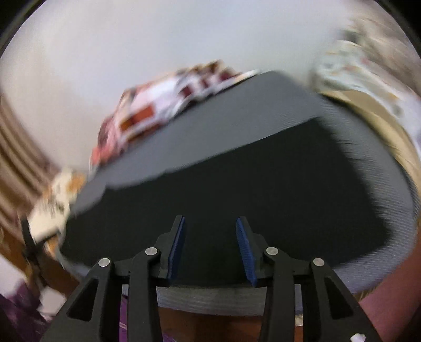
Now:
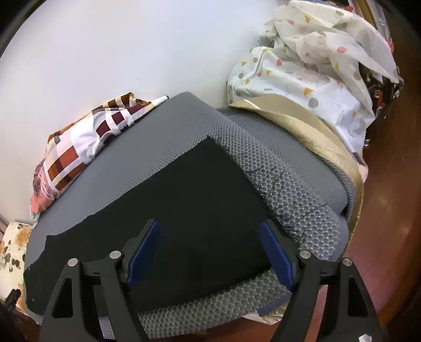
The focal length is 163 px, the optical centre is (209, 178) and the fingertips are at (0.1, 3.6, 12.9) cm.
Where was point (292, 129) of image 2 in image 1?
[381, 131]
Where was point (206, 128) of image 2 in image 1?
[307, 109]
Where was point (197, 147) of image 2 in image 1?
[300, 126]
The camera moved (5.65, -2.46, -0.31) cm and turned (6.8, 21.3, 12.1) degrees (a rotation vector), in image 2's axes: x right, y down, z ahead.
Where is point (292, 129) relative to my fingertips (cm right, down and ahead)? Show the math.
In image 1: (381, 131)
Lens distortion: too large to triangulate
Depth ≈ 27.6 cm
Right of the camera ≈ 16.2 cm
Down from the camera ≈ -9.7 cm
From the fingertips = (right, down, depth) - fingertips = (16.2, -9.7, 27.6) - (0.1, 3.6, 12.9) = (16.1, -13.3, 14.7) cm
Is that point where the fingertips would close? no
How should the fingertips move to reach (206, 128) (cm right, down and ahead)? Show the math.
In image 1: (307, 109)
Lens distortion: too large to triangulate
Depth ≈ 28.5 cm
Right of the camera ≈ -0.6 cm
Down from the camera ≈ -9.1 cm
From the fingertips = (right, down, depth) - fingertips = (-0.6, -9.1, 28.5) - (0.1, 3.6, 12.9) = (-0.7, -12.7, 15.6) cm
Is that point where the fingertips would close? no
